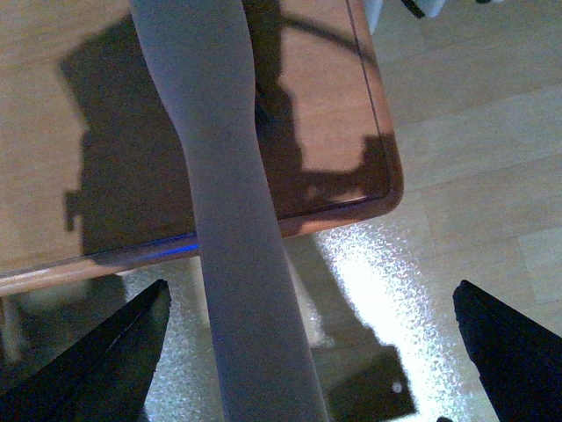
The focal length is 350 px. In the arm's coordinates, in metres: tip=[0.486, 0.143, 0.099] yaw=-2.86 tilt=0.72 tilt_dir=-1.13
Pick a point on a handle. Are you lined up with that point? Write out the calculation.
Handle: pixel (238, 229)
Spot straight below the gripper: (326, 284)
Error right in the image ≈ -0.022 m
Error up in the image ≈ 0.019 m
Image right, in the arm's axes = (cos(yaw), sin(yaw)) = (cos(-2.86), sin(-2.86)) = (-0.961, -0.278)
Image up, in the arm's axes = (-sin(yaw), cos(yaw)) = (0.278, -0.961)
Move = error right · image right + error up · image up = -0.022 · (-0.961, -0.278) + 0.019 · (0.278, -0.961) = (0.026, -0.012) m
New position = tip + move = (0.486, 0.143) + (0.026, -0.012) = (0.512, 0.131) m
Length of the move = √(0.026² + (-0.012)²) = 0.029 m
Lined up (within 0.02 m)? 0.029 ≥ 0.02, so no
